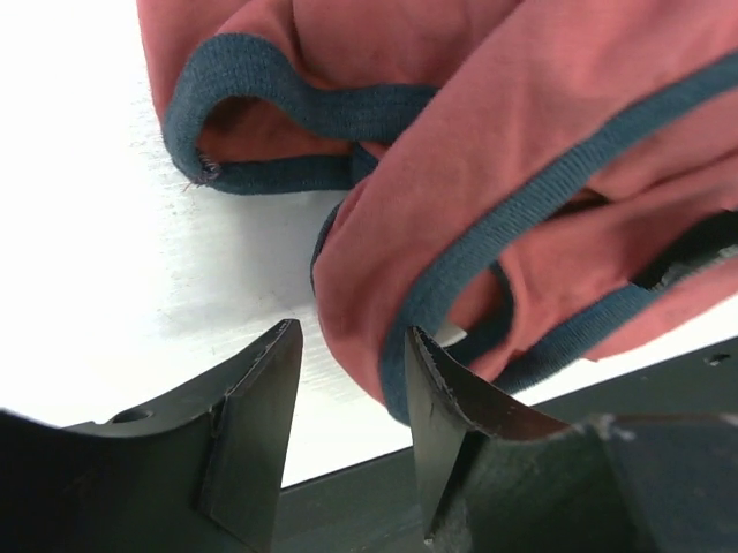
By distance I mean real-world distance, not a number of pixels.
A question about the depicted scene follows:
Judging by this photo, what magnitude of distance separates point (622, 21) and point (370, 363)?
125 mm

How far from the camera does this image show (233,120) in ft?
0.44

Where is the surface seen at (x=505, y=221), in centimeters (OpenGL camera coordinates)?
(3.8, 1.6, -12.4)

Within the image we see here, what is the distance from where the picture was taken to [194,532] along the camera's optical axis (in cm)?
7.0

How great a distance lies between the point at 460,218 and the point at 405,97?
0.126ft

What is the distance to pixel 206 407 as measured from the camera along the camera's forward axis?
0.255 feet

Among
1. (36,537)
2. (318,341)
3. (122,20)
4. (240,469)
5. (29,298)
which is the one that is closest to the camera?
(36,537)

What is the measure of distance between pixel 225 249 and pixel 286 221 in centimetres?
2.4

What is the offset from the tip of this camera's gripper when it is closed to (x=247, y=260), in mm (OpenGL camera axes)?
(-40, 25, -20)

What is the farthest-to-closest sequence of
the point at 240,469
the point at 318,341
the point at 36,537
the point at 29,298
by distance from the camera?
the point at 318,341, the point at 29,298, the point at 240,469, the point at 36,537

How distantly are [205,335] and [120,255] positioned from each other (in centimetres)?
4.4

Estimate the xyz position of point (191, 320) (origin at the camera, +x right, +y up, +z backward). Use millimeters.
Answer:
(-67, -15, -173)

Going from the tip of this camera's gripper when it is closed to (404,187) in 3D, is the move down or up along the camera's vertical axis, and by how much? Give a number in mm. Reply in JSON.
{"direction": "up", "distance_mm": 42}

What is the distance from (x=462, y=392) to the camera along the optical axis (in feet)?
0.29

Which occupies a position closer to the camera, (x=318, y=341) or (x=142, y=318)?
(x=142, y=318)

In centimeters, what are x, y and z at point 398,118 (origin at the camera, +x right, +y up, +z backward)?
(0.9, 4.7, -13.0)

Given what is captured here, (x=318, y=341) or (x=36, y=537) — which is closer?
(x=36, y=537)

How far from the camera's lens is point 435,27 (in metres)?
0.11

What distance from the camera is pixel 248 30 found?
0.367ft

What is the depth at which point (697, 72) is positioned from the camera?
101 mm

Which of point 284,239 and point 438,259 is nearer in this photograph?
point 438,259

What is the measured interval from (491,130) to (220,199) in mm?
95

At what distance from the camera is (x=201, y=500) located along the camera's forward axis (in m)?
0.07

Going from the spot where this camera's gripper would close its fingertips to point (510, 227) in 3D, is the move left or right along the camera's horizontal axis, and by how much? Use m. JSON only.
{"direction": "right", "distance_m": 0.045}

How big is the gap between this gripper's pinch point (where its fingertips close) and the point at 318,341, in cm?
4.8

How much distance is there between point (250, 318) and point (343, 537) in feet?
0.51

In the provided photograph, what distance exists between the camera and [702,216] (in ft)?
0.46
